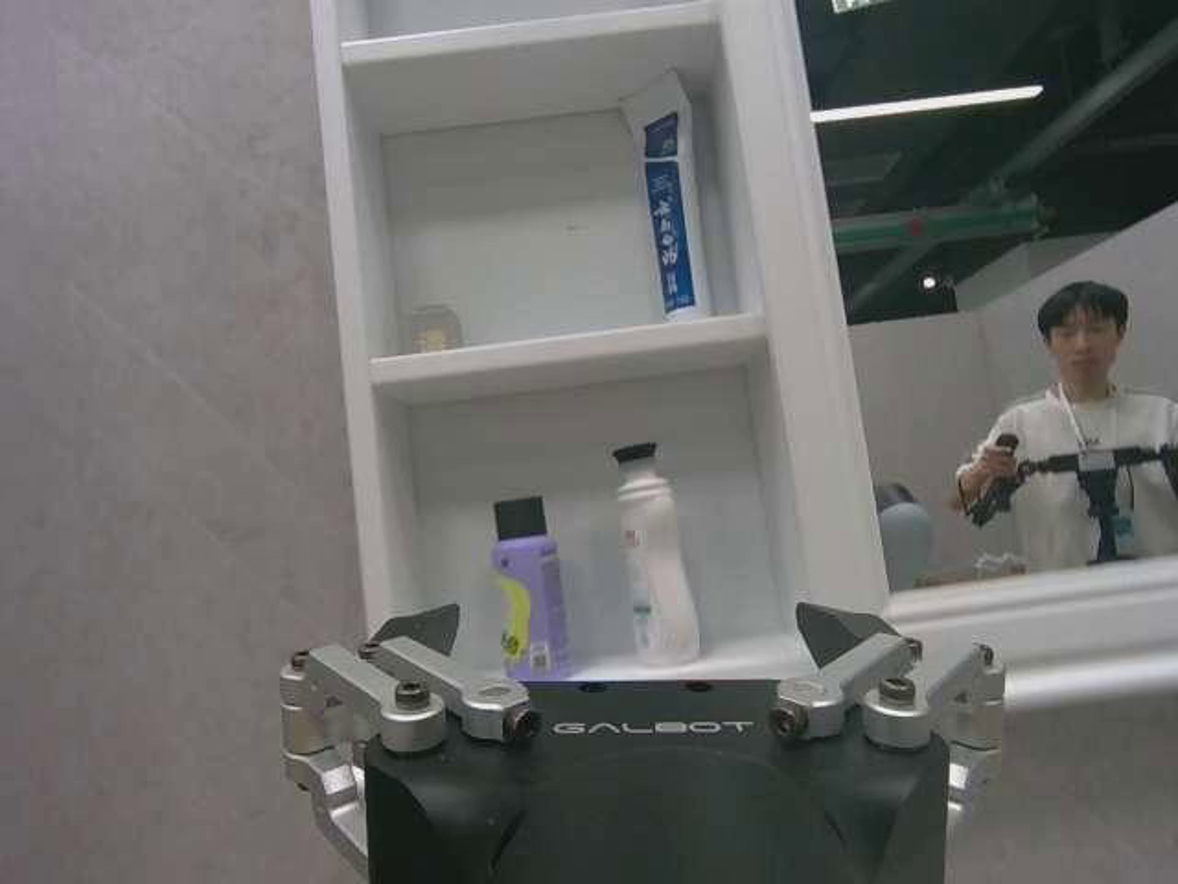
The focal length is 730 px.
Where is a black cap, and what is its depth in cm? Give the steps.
Position in the image: (518, 516)
Opposite edges: (496, 521), (543, 515)
Span in the image = sqrt((543 - 496)^2 + (521 - 515)^2) = 47 px
True span ≈ 3.3 cm
Distance from the camera = focal length * true span / span in the image = 730 * 3.3 / 47 = 51.3 cm
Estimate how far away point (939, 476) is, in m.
0.504
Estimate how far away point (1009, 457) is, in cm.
50.6
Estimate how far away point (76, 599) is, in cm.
56.6
